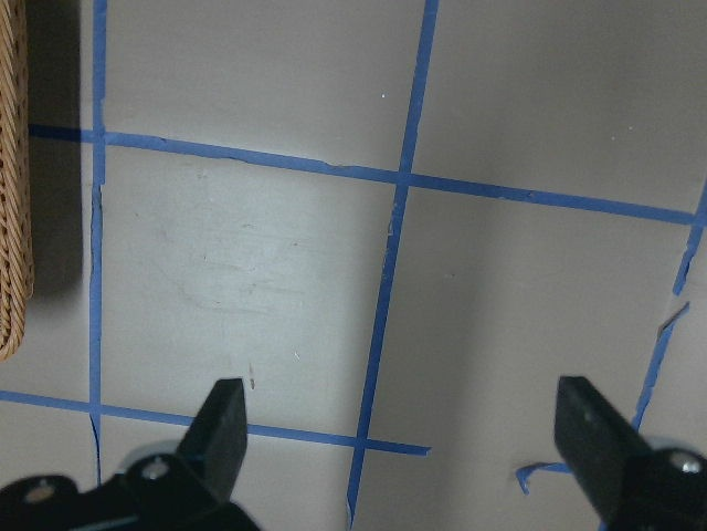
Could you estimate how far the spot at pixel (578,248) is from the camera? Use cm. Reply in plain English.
In this image, the depth of the spot at pixel (578,248) is roughly 41.8cm.
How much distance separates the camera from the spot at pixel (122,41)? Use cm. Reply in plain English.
The camera depth at the spot at pixel (122,41) is 38.2cm.
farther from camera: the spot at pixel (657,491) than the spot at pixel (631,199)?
Nope.
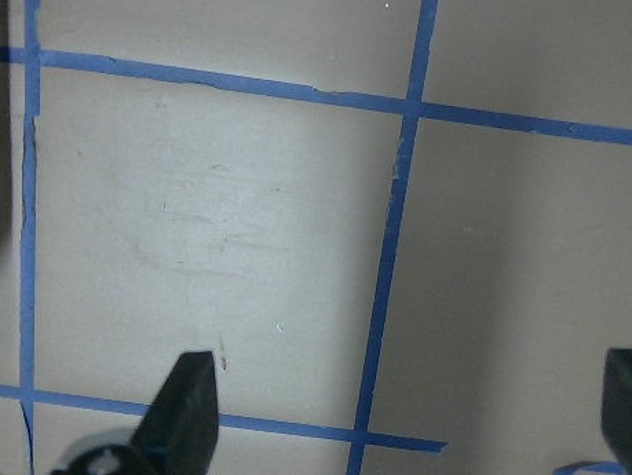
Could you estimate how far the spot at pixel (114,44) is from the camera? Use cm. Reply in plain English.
In this image, the depth of the spot at pixel (114,44) is roughly 40.2cm.
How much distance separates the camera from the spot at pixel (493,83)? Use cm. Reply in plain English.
The camera depth at the spot at pixel (493,83) is 39.1cm.
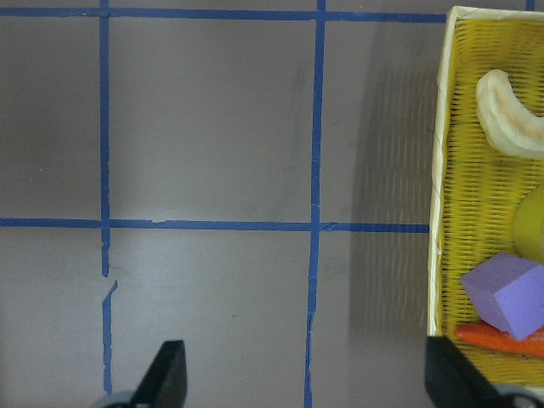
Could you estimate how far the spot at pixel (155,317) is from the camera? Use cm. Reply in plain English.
In this image, the depth of the spot at pixel (155,317) is roughly 47.0cm.
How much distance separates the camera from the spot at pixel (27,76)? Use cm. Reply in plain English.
The camera depth at the spot at pixel (27,76) is 44.6cm.
